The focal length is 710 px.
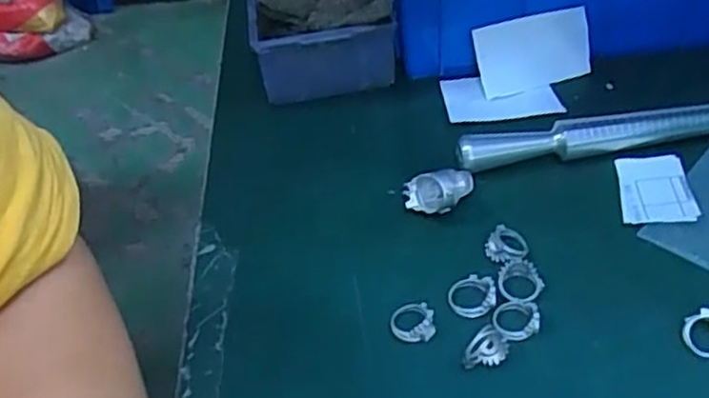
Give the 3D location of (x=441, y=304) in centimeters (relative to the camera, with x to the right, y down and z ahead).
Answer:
(4.3, 5.2, 35.3)

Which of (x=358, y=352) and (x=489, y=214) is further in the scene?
(x=489, y=214)

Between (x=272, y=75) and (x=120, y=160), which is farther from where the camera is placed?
(x=120, y=160)

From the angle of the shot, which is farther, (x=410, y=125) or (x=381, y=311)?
(x=410, y=125)

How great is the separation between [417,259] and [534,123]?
123 mm

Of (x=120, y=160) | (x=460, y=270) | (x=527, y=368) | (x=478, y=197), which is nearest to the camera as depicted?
(x=527, y=368)

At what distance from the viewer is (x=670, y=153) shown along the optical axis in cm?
41.2

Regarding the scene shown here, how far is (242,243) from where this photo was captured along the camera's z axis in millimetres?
407

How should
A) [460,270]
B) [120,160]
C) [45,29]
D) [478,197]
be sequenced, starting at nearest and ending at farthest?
[460,270] → [478,197] → [120,160] → [45,29]

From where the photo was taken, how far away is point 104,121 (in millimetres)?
1794

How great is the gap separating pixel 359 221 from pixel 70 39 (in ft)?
6.476

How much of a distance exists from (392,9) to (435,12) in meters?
0.030

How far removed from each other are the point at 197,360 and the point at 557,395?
0.171 meters

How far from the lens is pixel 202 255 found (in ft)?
1.306

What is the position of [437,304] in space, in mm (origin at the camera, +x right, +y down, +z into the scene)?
(41, 52, 352)

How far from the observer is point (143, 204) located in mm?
1495

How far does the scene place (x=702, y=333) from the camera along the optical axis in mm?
328

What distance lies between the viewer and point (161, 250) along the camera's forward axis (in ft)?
4.520

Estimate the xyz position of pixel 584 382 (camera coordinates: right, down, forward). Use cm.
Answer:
(10.4, 8.3, 31.9)

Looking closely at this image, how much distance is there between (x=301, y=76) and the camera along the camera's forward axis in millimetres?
474

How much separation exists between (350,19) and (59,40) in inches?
75.31

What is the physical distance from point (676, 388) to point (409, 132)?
21.6 cm

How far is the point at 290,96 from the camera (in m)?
0.488
